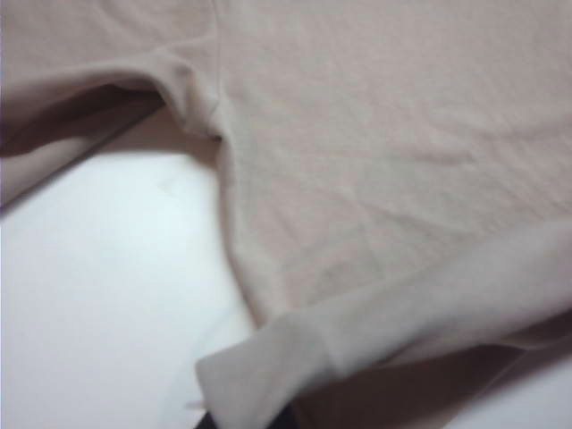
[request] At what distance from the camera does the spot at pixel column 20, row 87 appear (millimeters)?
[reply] 168 mm.
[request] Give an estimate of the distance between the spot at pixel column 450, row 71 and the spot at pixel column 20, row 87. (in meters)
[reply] My estimate is 0.235 m.
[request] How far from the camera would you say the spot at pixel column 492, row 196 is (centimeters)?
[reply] 24.1 cm from the camera.
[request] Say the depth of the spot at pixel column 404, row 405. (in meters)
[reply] About 0.190 m from the camera.
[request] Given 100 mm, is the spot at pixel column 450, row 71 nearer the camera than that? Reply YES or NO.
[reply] NO.
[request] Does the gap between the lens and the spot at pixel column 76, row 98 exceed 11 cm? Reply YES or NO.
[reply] YES.
